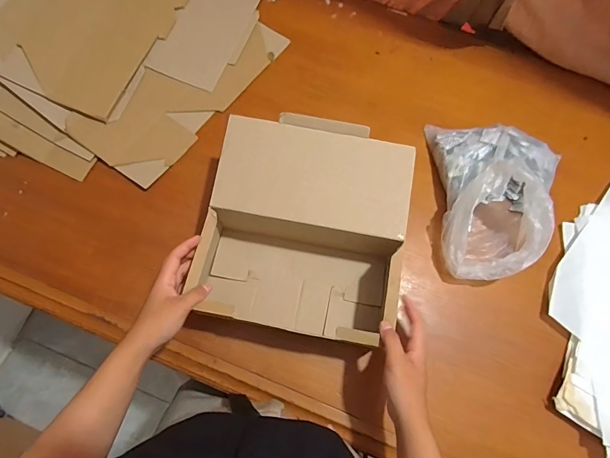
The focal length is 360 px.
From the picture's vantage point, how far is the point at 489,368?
53.2 cm

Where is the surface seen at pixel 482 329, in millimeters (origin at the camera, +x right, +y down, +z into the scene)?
(266, 151, 546)

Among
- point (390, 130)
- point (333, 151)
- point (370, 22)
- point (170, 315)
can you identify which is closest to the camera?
point (170, 315)

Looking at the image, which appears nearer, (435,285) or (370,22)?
(435,285)

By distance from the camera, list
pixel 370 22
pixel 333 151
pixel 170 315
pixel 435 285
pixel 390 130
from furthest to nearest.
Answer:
pixel 370 22, pixel 390 130, pixel 435 285, pixel 333 151, pixel 170 315

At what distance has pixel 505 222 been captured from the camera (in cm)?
59.0

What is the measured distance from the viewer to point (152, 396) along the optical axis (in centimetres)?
114.2

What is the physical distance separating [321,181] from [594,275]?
43.2 cm

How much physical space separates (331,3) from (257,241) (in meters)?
0.534

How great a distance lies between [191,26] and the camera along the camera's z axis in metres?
0.689

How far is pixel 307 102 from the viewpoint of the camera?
0.666m

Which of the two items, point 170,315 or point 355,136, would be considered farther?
point 355,136

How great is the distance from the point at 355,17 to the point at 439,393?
2.338 feet

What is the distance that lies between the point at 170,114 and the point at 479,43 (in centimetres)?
62.6

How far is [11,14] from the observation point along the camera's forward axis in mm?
591

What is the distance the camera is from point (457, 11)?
2.381 ft

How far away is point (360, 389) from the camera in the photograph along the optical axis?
0.514m

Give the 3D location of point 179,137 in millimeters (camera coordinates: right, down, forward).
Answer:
(-219, -159, 626)

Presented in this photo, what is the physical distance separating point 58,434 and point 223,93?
554 mm

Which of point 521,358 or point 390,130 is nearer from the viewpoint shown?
point 521,358

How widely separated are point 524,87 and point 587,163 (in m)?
0.182

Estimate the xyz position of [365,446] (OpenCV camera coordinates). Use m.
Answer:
(0.082, 0.297, 0.495)

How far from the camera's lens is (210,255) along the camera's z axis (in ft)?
1.829
